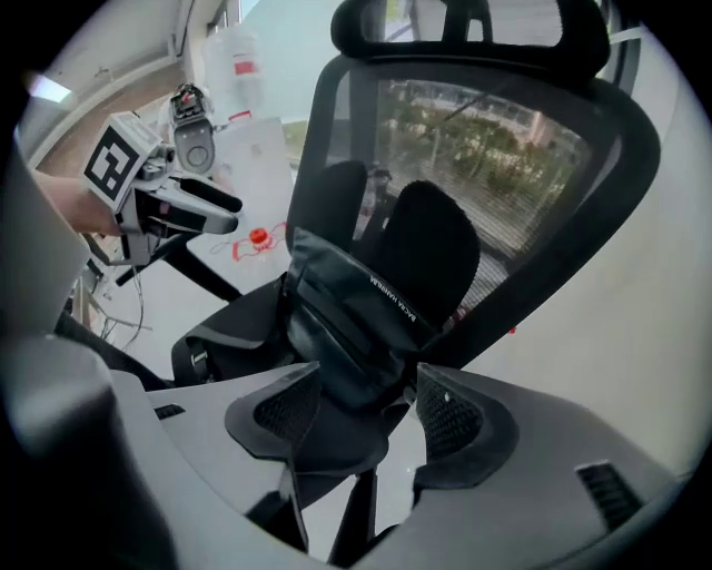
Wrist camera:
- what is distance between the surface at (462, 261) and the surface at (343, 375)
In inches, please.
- About 9.9 inches, straight-line.
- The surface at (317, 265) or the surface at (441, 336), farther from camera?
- The surface at (317, 265) is more distant.
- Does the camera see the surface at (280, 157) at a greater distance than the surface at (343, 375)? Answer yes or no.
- yes
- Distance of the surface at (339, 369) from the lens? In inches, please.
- 10.6 inches, roughly.
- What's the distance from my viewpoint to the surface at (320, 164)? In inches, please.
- Estimated at 10.5 inches.
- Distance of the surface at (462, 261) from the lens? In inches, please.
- Roughly 6.4 inches.
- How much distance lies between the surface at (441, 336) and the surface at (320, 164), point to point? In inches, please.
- About 13.4 inches apart.
